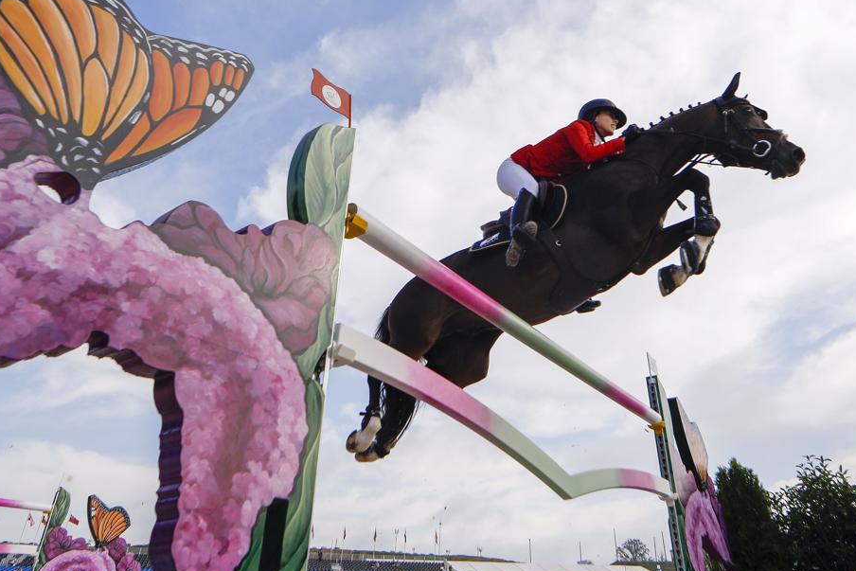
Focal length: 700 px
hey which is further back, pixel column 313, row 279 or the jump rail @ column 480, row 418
jump rail @ column 480, row 418

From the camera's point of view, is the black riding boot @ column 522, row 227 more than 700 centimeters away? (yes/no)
no

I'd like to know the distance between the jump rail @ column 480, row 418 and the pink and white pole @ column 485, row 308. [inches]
26.7

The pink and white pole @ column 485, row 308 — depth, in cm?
392.8

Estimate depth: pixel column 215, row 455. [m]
2.411

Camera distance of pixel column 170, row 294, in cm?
244.5

